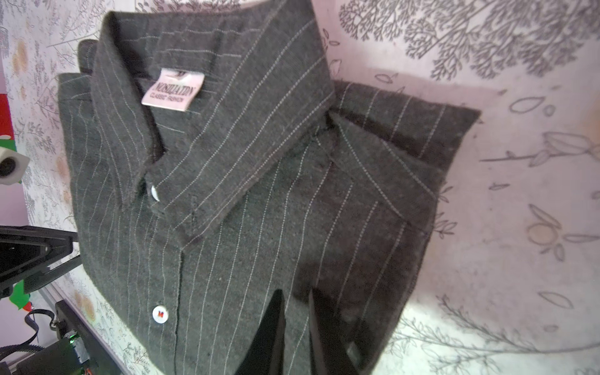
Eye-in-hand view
Is the collar label left or right of the gripper, and by how much? Measure in cm. Use a full sentence.
Answer: The horizontal offset in the image from the tool tip to the collar label is 6.1 centimetres to the left.
If the hand keeps moving straight where it points, how far until the fingertips are level with the shirt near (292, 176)? Measure in cm. Use a full sentence.
Answer: The approach-axis offset between the TCP and the shirt is 3.0 centimetres.
What vertical correction in the tool frame aligns the tool tip with the collar label? Measure in cm. Use a full sentence.
Answer: In the gripper's frame, the collar label's up/down displacement from the approach line is 8.1 centimetres up.
From where this photo was taken, how far away is the collar label? Measure in cm. Use a full sentence.
Answer: The range from the camera to the collar label is 11.2 centimetres.
Can you confirm the jaws are lined up with the shirt to within 2.7 centimetres?
Answer: No.
